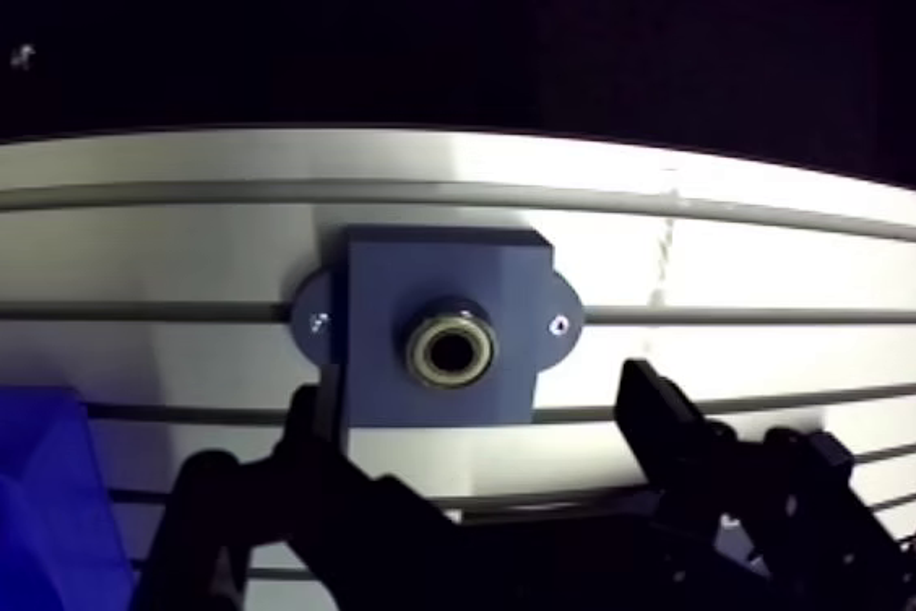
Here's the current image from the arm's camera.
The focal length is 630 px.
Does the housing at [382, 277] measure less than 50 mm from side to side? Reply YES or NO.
NO.

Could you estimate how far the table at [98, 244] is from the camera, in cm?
23.6 cm.

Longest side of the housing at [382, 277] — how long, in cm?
12.0 cm.

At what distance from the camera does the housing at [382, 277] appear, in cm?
22.2 cm.

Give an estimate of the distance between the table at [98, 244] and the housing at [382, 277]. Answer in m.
0.118 m.

